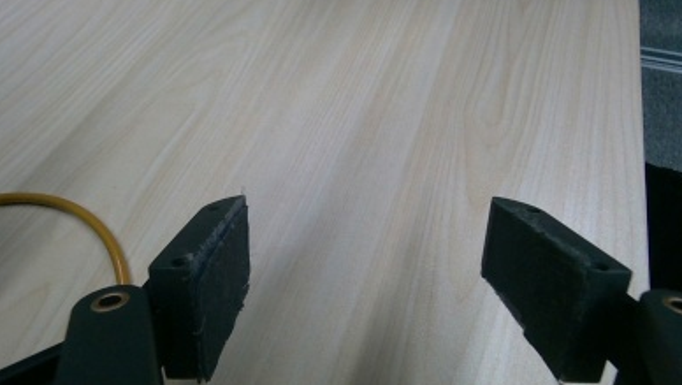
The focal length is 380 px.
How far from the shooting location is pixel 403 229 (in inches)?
6.70

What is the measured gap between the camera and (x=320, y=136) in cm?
20.1

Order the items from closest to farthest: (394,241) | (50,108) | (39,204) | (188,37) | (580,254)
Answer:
(580,254)
(394,241)
(39,204)
(50,108)
(188,37)

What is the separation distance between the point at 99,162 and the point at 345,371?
0.166 meters

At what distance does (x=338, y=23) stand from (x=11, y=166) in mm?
208

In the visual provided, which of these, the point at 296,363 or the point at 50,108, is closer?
the point at 296,363

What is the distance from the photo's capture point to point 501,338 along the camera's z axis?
0.144m

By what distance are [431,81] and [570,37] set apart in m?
0.093

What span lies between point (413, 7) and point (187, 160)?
0.581ft

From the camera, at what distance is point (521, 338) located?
0.470ft

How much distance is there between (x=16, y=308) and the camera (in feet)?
0.524

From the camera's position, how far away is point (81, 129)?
21.4cm

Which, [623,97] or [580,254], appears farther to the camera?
[623,97]

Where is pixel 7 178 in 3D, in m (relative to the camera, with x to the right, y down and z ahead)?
(-0.177, -0.007, 0.198)

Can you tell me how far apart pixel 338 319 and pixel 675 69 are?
142.2 centimetres

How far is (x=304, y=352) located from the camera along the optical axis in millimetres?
144

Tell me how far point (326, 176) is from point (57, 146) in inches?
6.02

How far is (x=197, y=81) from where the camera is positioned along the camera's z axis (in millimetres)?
229

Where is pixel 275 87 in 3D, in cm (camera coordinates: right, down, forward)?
(-3.9, -6.1, 22.3)

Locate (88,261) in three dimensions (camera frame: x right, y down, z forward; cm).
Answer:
(-11.4, 3.1, 16.9)

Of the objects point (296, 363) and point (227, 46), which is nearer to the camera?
point (296, 363)

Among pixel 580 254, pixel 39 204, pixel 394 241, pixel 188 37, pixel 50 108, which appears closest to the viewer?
pixel 580 254

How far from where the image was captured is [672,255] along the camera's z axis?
0.286m
